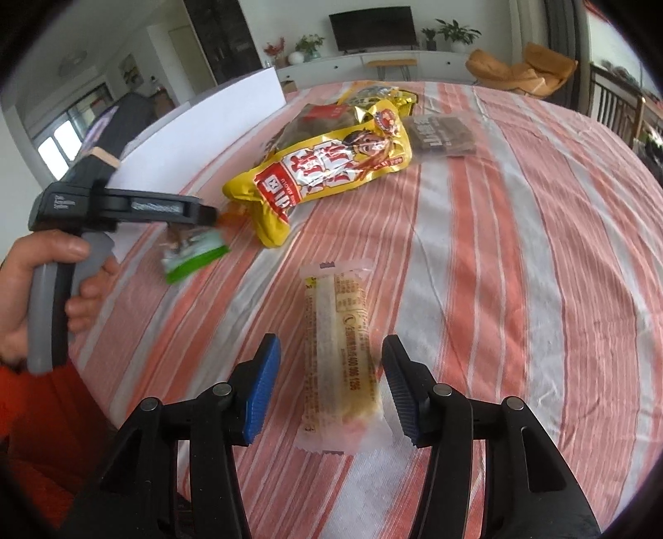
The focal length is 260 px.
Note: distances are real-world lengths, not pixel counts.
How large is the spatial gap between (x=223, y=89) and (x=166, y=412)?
0.457 meters

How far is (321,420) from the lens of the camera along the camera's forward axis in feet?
0.328

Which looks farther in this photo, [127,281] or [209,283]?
[127,281]

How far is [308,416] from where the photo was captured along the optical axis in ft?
0.339

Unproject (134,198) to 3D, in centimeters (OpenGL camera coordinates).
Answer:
(-14.1, 5.5, -14.1)

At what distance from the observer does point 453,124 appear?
7.83 inches

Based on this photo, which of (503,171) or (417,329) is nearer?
(417,329)

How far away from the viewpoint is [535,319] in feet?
0.321

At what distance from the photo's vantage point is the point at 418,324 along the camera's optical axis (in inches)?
4.56

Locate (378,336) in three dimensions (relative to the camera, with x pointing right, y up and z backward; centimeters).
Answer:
(2.4, -3.0, -11.8)

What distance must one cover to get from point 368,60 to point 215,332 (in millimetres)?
2700

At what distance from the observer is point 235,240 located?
0.652ft

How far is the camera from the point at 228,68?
7.226 feet

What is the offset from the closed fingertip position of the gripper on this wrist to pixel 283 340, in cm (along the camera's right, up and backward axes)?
(-2.5, 0.1, -0.5)

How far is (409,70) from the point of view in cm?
173.4

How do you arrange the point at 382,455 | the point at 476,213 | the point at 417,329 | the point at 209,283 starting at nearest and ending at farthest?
the point at 382,455 → the point at 417,329 → the point at 476,213 → the point at 209,283

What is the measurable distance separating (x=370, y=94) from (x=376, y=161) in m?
0.176

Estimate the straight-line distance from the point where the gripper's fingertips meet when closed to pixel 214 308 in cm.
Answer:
8.5

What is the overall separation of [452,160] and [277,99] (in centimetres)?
43.0

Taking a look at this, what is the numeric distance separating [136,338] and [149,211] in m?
0.104

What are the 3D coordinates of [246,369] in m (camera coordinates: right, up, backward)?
(-0.031, -0.035, -0.087)

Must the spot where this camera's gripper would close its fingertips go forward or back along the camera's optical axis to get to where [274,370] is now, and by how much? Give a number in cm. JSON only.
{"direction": "back", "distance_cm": 2.4}

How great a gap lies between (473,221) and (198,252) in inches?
7.88

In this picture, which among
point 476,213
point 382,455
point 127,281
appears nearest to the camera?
point 382,455

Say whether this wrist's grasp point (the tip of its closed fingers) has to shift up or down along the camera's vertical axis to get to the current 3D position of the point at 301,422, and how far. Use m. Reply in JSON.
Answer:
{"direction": "down", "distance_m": 0.033}

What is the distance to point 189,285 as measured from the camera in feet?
0.584

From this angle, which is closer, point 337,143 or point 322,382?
point 322,382
